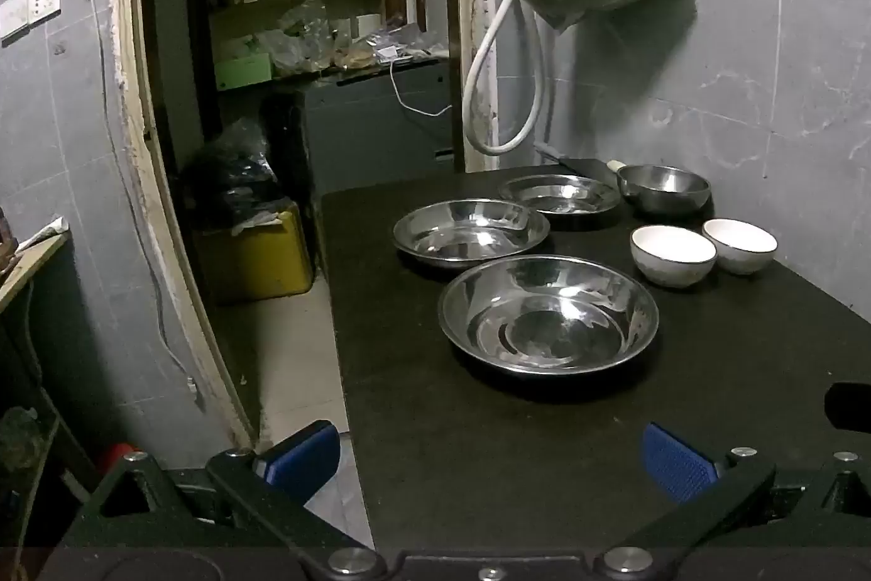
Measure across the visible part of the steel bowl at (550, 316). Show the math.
True size ≈ 16.2 cm
Edges: (438, 315), (658, 315)
Size in the image = 658 - 438 = 220 px
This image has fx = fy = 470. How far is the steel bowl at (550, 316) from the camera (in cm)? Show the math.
Depth = focal length · true size / size in the image = 470 · 16.2 / 220 = 34.6 cm
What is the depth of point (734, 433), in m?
0.267
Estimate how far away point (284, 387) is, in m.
1.371
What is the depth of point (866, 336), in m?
0.342
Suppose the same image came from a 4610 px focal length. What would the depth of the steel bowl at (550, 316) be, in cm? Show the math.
Depth = focal length · true size / size in the image = 4610 · 16.2 / 220 = 339.5 cm
